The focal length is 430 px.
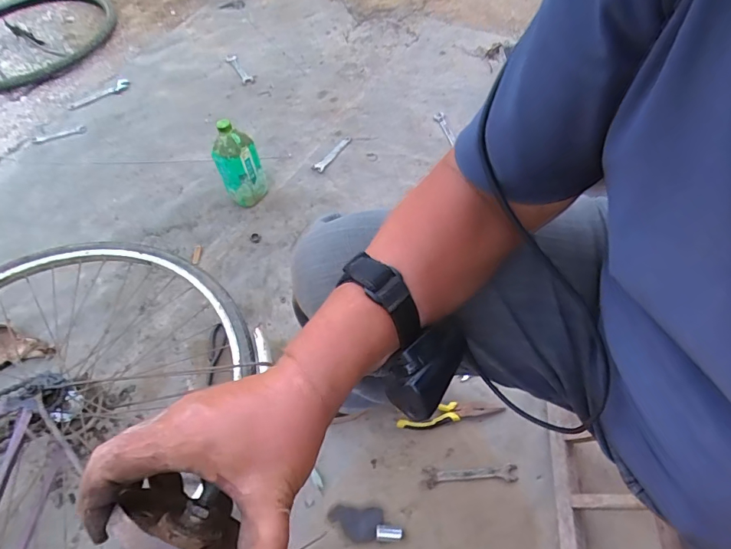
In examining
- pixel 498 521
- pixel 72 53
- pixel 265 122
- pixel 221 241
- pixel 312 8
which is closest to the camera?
pixel 498 521

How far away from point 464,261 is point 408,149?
0.90 meters

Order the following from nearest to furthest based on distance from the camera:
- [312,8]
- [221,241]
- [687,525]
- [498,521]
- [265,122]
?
[687,525]
[498,521]
[221,241]
[265,122]
[312,8]

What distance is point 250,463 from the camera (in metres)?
0.24

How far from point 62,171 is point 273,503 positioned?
4.438ft

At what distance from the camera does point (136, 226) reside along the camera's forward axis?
110.5 centimetres

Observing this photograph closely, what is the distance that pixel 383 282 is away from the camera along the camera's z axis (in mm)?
296

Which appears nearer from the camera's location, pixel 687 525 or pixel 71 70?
pixel 687 525

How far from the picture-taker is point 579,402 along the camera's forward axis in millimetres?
409

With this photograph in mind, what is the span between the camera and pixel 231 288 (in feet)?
3.27

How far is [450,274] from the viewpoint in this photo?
30.6cm

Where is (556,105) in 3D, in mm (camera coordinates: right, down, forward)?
(102, -90, 231)

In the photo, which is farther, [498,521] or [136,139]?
[136,139]

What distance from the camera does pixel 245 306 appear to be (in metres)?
0.97

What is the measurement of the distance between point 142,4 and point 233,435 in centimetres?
210.6

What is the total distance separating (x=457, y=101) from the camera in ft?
3.82

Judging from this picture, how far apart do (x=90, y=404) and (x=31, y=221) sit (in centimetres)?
67.2

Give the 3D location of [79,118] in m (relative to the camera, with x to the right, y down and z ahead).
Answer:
(-0.895, -0.488, 1.359)

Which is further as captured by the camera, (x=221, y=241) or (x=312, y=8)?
(x=312, y=8)

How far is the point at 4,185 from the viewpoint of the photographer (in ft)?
3.89

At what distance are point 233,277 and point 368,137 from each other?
514mm

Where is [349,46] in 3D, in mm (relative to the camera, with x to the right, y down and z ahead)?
(-48, -696, 1325)

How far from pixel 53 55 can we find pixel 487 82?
1604 millimetres
